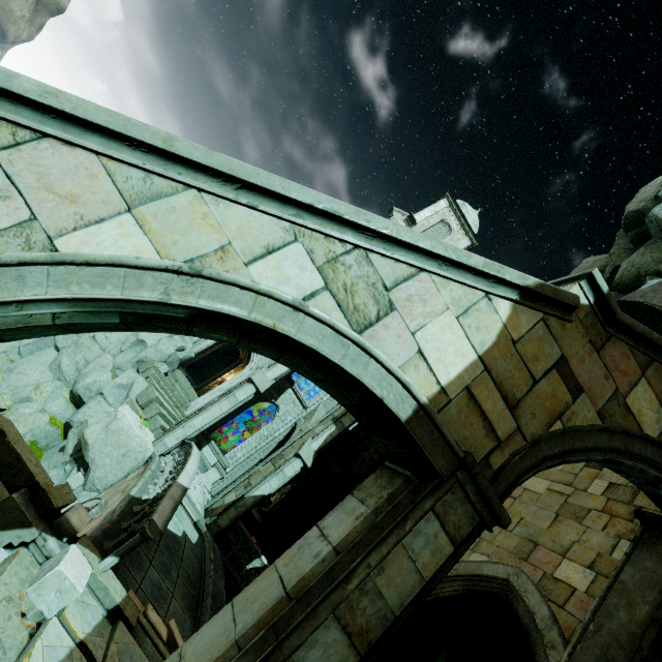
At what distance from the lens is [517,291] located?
3.63 meters

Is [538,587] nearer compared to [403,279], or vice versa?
[403,279]

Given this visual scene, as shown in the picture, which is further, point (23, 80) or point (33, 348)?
point (33, 348)

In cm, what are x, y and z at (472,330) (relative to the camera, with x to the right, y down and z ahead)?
(145, -1, 339)

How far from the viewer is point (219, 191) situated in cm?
266

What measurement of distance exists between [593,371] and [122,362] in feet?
65.9

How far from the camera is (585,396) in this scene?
3.81 metres

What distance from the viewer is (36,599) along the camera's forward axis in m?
4.52

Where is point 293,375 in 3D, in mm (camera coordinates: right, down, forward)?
(-2743, 3269, 24047)

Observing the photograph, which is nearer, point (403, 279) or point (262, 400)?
point (403, 279)

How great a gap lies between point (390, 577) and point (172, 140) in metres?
3.86

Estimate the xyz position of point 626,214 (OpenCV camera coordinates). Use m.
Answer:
(9.72, -3.83, 10.89)

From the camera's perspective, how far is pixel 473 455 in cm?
305

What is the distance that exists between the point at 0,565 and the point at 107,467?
9381mm

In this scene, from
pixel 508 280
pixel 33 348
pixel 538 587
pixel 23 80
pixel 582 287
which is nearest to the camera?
pixel 23 80

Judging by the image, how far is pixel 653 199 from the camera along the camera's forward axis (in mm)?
10109

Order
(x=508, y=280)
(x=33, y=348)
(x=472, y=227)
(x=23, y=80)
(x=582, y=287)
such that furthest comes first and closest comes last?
1. (x=472, y=227)
2. (x=33, y=348)
3. (x=582, y=287)
4. (x=508, y=280)
5. (x=23, y=80)

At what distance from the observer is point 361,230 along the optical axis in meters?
3.04

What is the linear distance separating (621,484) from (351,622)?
22.1 ft

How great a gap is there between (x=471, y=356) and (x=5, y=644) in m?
6.26

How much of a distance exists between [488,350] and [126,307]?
3298 mm

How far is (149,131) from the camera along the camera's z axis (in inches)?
97.3

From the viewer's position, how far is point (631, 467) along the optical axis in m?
4.14
